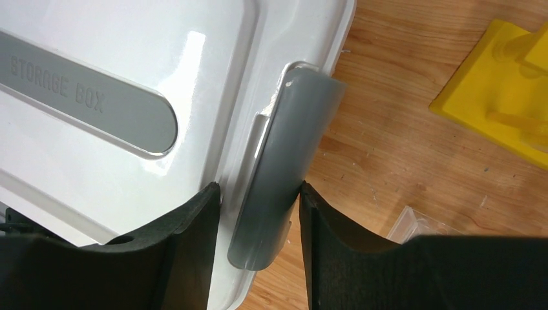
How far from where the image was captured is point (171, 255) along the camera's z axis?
0.07 m

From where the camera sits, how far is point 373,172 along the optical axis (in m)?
0.27

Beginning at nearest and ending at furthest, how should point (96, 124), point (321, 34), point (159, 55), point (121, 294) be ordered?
point (121, 294) → point (321, 34) → point (159, 55) → point (96, 124)

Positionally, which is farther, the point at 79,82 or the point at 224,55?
the point at 79,82

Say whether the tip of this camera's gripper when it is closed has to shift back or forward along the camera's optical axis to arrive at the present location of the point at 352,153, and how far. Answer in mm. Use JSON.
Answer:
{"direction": "forward", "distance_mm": 118}

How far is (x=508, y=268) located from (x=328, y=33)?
0.318 ft

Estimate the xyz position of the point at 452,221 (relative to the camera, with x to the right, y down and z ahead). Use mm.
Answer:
(166, 62, 253)

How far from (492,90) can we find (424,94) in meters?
0.05

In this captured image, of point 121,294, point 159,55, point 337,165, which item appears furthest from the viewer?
point 337,165

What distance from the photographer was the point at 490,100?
21.2cm

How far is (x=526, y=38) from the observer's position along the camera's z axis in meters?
0.17

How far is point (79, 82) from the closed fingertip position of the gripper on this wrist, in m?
0.12

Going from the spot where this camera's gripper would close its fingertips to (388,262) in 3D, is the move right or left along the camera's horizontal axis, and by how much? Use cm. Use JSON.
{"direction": "right", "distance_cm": 2.3}

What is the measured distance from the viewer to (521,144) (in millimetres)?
213

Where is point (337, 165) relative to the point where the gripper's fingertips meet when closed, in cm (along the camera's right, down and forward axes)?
(7.1, -0.8, 12.6)

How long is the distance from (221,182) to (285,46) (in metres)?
0.07

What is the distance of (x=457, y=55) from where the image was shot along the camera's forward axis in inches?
8.82

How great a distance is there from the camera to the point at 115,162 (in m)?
0.16

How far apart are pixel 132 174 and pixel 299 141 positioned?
0.10 m

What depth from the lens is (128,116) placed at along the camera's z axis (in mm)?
148

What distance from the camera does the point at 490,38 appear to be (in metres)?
0.21

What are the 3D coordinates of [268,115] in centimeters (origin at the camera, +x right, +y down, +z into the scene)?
(-0.1, -1.6, 11.8)

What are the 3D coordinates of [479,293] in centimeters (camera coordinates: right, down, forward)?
(2.3, 1.5, 3.0)

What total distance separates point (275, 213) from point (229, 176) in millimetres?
28

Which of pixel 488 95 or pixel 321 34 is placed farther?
pixel 488 95

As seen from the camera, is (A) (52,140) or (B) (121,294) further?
(A) (52,140)

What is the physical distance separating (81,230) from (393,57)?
0.27 meters
